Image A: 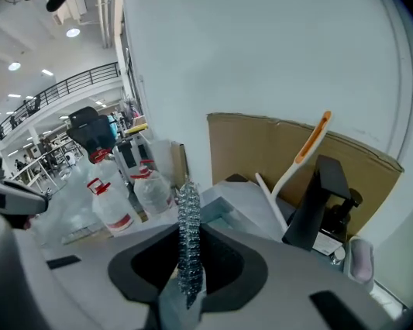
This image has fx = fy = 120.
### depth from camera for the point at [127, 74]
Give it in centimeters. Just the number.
360.7

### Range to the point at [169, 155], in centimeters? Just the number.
105.9

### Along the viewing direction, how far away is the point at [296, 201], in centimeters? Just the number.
27.0

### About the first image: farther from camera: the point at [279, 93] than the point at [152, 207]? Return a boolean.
false

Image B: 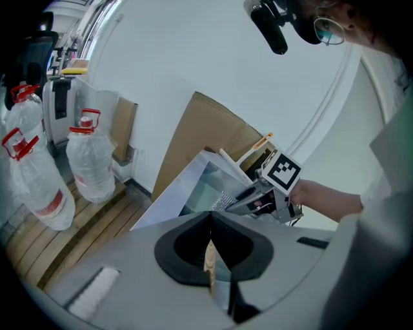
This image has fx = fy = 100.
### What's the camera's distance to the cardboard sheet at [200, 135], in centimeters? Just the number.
49.7

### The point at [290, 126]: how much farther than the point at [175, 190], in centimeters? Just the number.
19.7

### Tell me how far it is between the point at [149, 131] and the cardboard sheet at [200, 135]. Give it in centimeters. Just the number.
36.9

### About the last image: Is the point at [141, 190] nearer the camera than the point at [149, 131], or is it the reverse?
point at [149, 131]

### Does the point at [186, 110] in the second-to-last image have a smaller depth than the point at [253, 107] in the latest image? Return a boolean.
false

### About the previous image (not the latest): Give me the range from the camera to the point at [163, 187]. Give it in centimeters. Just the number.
76.6

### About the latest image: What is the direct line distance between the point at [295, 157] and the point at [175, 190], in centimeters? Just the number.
60.6

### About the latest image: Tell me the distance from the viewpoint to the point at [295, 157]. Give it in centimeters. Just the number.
43.2

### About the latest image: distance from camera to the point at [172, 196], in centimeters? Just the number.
18.3

